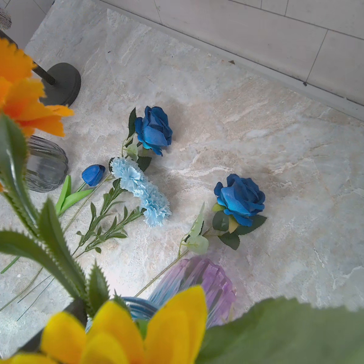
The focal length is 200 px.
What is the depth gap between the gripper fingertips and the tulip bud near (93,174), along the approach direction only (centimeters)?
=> About 30.6 cm
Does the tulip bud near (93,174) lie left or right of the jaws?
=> Left
